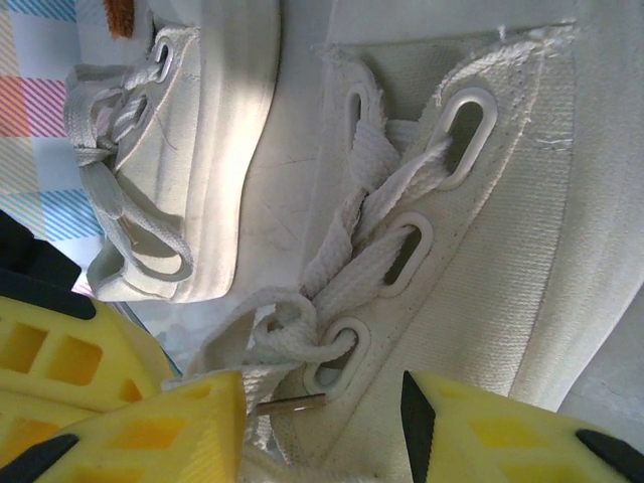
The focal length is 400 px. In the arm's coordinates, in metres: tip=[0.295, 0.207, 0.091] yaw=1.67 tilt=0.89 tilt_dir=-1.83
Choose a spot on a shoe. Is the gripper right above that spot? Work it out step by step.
Shoe: pixel (164, 130)
Going straight down, the gripper lands at: (376, 366)
Gap right in the image ≈ -0.164 m
Gap up in the image ≈ 0.076 m
Image right, in the arm's axes = (cos(yaw), sin(yaw)) = (cos(1.67), sin(1.67)) = (-0.099, 0.995)
Image up, in the arm's axes = (-sin(yaw), cos(yaw)) = (-0.995, -0.099)
Move = gap right · image right + gap up · image up = -0.164 · (-0.099, 0.995) + 0.076 · (-0.995, -0.099) = (-0.059, -0.171) m
Goal = tip + move = (0.295, 0.207) + (-0.059, -0.171) = (0.236, 0.036) m
Distance to move = √((-0.059)² + (-0.171)²) = 0.181 m
Lined up (within 0.02 m)? 0.181 ≥ 0.02, so no
